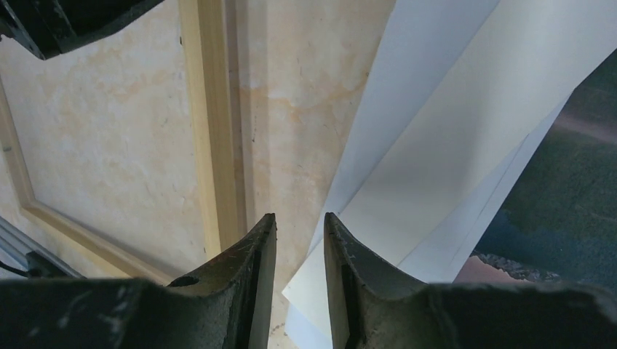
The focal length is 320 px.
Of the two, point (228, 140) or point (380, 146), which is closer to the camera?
point (380, 146)

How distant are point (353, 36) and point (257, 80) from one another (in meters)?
0.06

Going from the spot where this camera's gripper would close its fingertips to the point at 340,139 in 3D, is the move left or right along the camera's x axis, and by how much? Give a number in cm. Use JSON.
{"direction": "right", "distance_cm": 2.0}

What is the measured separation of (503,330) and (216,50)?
174mm

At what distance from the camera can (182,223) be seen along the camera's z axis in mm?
255

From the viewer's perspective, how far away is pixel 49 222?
1.303ft

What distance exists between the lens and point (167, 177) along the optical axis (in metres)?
0.25

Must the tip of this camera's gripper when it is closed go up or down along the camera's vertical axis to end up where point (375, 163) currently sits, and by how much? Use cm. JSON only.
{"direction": "up", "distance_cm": 2.7}

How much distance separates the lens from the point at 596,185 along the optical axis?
10.9cm

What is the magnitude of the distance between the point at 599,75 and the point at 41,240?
0.61 m

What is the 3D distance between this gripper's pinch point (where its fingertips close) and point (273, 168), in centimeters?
5.1

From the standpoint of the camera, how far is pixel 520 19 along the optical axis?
108 millimetres

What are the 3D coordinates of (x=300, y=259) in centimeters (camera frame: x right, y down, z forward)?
(-0.5, 5.1, 19.6)

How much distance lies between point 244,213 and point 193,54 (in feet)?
0.34

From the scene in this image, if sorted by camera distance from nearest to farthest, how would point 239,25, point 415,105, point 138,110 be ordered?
point 415,105 < point 239,25 < point 138,110

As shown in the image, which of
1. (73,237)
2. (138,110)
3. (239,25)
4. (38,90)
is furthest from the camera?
(73,237)

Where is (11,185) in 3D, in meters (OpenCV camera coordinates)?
(-0.441, 0.012, 0.461)

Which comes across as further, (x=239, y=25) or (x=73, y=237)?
(x=73, y=237)

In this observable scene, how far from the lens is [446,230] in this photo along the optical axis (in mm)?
141

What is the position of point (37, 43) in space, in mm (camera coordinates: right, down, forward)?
(-69, -34, 79)

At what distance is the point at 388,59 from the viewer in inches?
5.36

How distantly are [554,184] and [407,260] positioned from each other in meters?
0.07

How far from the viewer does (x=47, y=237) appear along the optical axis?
1.436 feet

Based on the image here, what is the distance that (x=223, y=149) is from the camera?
0.19 metres

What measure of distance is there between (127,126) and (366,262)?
0.25 metres

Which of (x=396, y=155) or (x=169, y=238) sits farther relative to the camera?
(x=169, y=238)

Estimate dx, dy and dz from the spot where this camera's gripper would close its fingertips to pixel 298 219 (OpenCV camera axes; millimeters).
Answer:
(-2, 5, 40)
